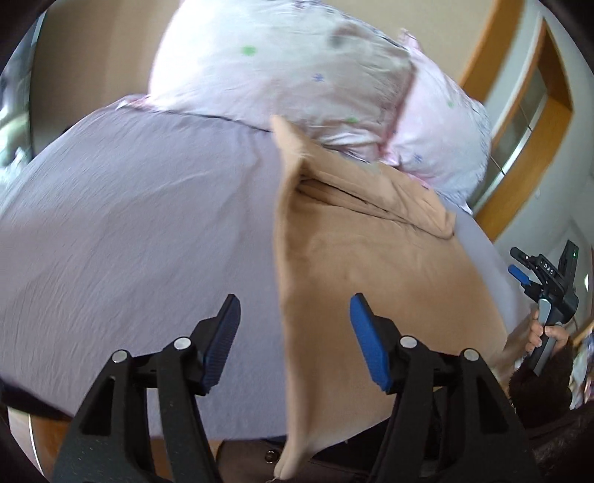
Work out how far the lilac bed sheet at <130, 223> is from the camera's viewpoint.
approx. 15.7 centimetres
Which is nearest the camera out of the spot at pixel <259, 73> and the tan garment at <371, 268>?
the tan garment at <371, 268>
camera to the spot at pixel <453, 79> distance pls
approx. 46.2 centimetres
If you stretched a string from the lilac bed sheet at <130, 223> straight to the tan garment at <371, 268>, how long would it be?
approx. 23.7 centimetres
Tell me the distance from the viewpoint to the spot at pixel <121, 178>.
approx. 18.5 centimetres
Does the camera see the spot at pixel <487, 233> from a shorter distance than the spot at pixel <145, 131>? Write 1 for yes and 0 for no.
0
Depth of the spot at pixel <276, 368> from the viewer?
approx. 13.1 centimetres
